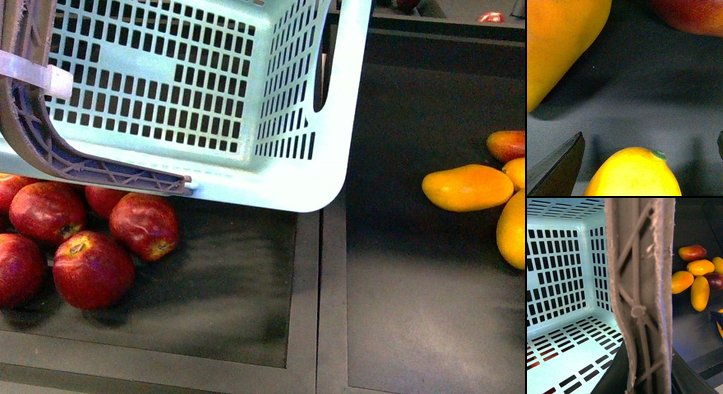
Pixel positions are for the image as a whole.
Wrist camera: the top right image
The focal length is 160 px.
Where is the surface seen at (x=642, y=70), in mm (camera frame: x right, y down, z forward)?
(14, -21, 123)

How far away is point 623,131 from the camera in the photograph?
0.386 ft

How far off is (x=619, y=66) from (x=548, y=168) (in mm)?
82

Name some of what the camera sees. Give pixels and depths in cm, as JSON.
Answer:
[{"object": "smooth oblong yellow mango", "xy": [634, 175], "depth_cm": 7.6}]

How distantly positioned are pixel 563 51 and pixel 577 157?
55 mm

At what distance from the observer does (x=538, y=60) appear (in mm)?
78

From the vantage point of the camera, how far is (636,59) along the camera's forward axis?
0.12 metres

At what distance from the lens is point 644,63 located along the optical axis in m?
0.12

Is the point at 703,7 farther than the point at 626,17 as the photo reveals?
No

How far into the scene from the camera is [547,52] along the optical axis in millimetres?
78

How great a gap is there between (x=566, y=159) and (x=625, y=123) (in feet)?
0.17

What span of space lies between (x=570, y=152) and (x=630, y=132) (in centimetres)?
4.9

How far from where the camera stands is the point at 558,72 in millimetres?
92

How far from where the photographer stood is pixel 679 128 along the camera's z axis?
117mm

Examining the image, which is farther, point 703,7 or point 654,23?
point 654,23

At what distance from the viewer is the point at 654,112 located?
119 millimetres

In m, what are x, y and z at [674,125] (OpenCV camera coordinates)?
(0.037, 0.021, 0.117)
